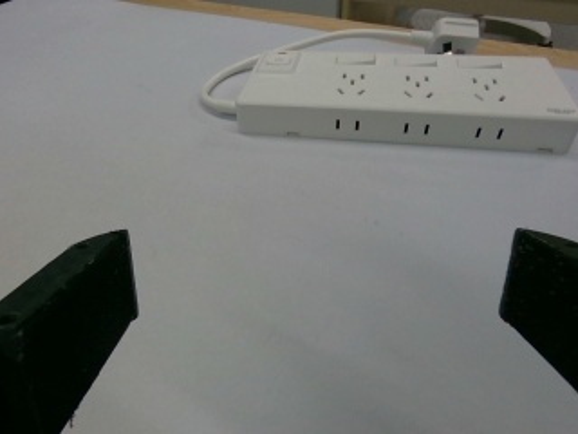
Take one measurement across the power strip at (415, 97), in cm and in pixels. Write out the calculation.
True size ≈ 20.9 cm
Endpoints: (245, 87), (577, 107)
Size in the image = sqrt((577 - 245)^2 + (107 - 87)^2) = 333 px
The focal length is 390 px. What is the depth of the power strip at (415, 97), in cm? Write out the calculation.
Distance = focal length * true size / size in the image = 390 * 20.9 / 333 = 24.5 cm
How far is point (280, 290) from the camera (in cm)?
18.4
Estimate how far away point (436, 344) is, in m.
0.16
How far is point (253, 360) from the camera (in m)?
0.16
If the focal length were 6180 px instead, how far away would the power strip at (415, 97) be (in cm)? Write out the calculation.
Distance = focal length * true size / size in the image = 6180 * 20.9 / 333 = 387.9 cm
